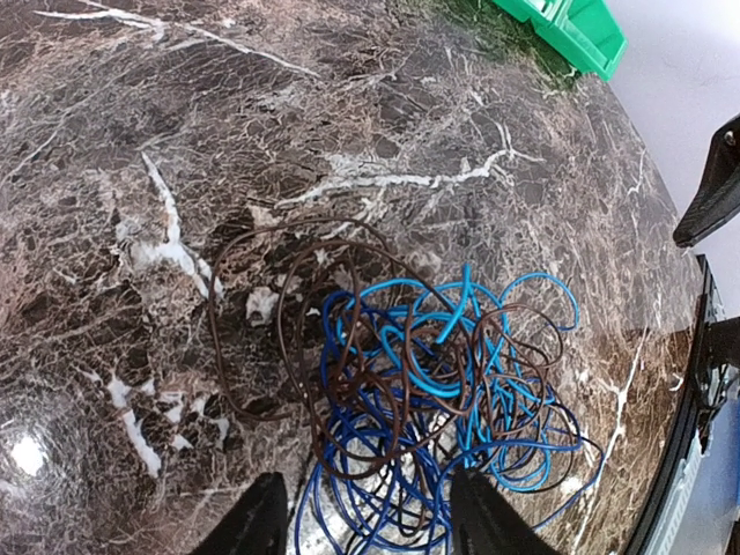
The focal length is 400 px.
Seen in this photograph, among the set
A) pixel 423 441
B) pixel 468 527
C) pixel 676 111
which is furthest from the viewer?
pixel 676 111

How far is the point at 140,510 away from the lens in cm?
11.2

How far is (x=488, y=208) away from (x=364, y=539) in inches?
7.73

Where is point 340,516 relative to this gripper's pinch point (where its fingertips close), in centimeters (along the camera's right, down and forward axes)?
(-1.1, 4.6, 5.4)

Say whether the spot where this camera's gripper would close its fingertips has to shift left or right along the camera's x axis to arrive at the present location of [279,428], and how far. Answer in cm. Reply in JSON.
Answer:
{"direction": "left", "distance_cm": 3.4}

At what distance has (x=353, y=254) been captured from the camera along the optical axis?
0.596 feet

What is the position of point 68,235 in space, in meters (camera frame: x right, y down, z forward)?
(-0.113, -0.017, 0.124)

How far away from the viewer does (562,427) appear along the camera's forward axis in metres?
0.222

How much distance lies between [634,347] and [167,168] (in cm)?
37.5

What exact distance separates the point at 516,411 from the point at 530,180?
168 mm

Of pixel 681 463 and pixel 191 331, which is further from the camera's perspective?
pixel 681 463

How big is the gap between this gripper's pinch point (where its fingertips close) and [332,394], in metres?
0.064

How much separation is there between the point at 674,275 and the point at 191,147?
21.14 inches

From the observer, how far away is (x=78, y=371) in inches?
4.55

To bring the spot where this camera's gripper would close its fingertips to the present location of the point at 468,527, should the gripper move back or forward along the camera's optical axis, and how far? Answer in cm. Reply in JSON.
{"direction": "back", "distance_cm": 2.8}

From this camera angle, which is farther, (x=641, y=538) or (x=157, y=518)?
(x=641, y=538)

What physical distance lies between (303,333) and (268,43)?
0.525 feet

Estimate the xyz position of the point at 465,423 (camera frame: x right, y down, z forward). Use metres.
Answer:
(0.050, 0.068, 0.175)

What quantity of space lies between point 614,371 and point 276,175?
28.6 centimetres

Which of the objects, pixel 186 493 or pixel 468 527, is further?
pixel 186 493

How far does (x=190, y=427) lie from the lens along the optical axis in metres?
0.130

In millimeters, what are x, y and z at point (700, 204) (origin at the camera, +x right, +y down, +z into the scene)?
(132, -29, 113)

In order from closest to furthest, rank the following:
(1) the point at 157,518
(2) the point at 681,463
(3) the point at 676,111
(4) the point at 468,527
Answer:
1. (4) the point at 468,527
2. (1) the point at 157,518
3. (2) the point at 681,463
4. (3) the point at 676,111

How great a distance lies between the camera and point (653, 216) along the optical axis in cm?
40.4

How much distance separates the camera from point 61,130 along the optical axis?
0.130 m

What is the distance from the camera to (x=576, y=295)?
26.3cm

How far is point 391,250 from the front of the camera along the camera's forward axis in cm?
19.3
